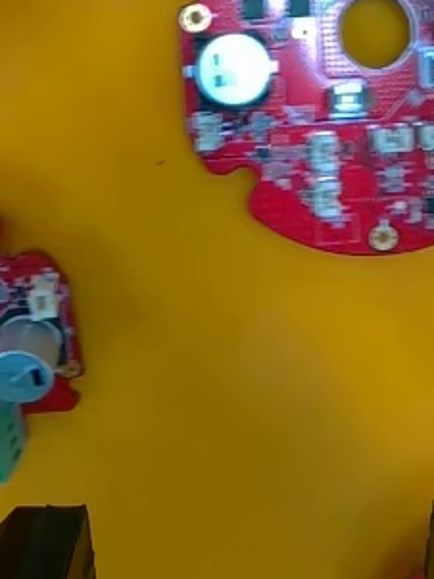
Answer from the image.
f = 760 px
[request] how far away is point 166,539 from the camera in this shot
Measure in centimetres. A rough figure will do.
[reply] 24cm
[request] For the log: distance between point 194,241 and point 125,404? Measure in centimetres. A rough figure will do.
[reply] 5cm
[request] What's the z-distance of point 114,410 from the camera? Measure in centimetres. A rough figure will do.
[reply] 22cm
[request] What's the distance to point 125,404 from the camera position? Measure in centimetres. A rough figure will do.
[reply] 22cm
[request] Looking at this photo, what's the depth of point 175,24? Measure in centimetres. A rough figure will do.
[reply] 17cm
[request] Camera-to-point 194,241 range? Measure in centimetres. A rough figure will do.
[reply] 20cm
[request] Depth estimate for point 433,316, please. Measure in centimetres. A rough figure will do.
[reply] 21cm
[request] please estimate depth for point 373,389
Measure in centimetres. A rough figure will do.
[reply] 22cm
